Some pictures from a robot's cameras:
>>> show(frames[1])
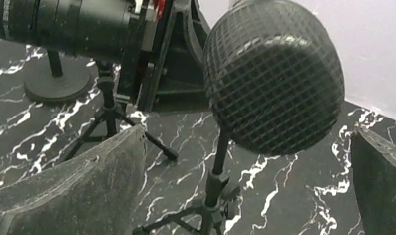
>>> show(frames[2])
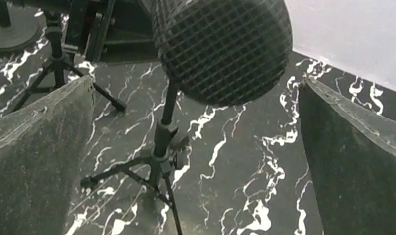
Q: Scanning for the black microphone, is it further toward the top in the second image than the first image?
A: yes
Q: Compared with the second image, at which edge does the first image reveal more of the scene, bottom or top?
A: top
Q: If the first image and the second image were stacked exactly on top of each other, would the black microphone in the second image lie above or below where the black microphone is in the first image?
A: above
